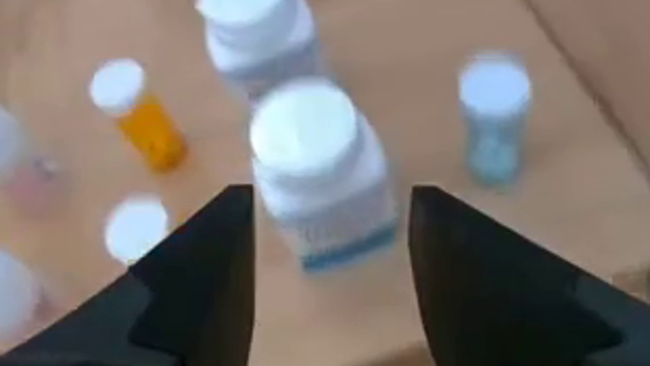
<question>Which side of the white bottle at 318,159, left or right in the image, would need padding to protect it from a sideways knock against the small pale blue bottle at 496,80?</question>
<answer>right</answer>
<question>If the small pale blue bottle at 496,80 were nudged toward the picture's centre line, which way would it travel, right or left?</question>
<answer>left</answer>
